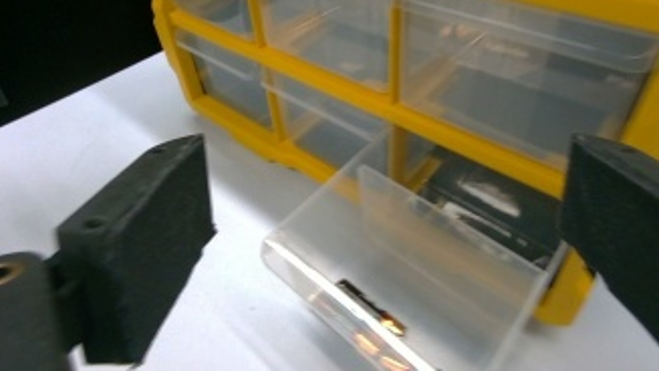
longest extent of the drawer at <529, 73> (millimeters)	110
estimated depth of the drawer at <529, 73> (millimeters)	198
